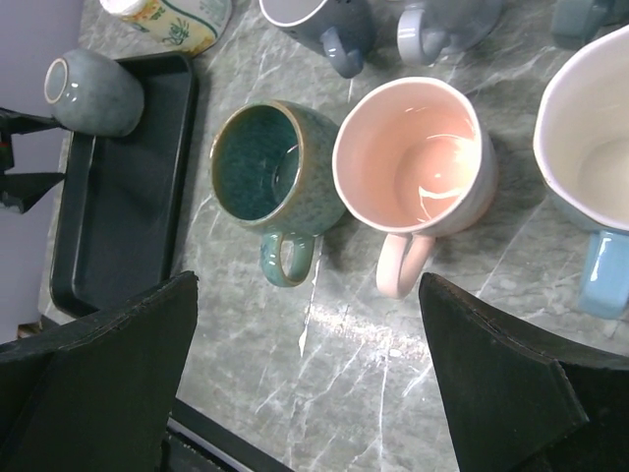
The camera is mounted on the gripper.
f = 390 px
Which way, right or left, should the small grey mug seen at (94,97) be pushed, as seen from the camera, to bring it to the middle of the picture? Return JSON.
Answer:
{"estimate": "right"}
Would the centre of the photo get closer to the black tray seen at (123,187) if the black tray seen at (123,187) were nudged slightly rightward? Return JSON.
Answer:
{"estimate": "yes"}
